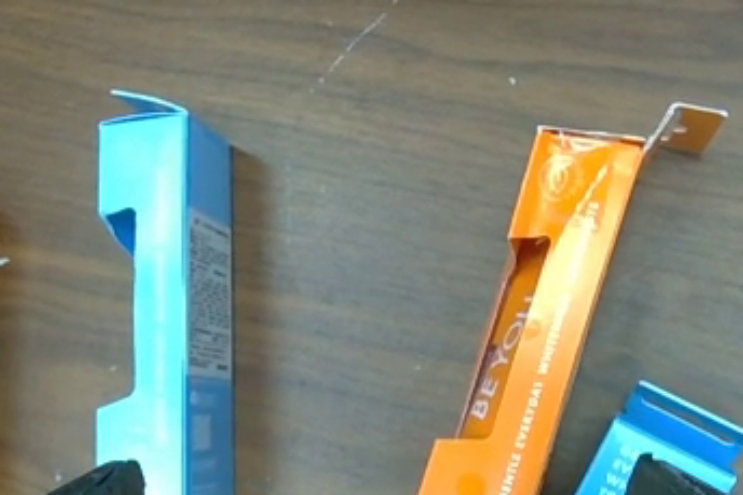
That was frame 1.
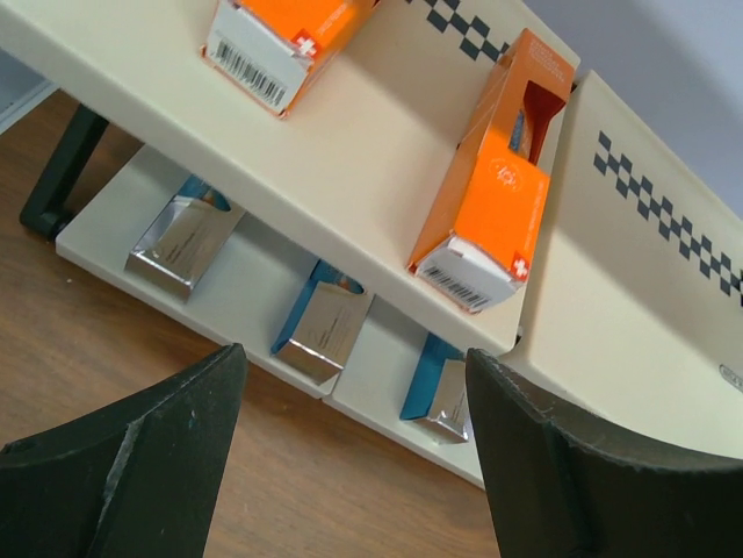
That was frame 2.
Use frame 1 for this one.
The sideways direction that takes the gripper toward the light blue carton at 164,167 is left.
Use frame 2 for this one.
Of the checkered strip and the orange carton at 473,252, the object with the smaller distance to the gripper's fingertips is the orange carton.
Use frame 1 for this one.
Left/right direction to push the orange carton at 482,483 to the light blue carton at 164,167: left.
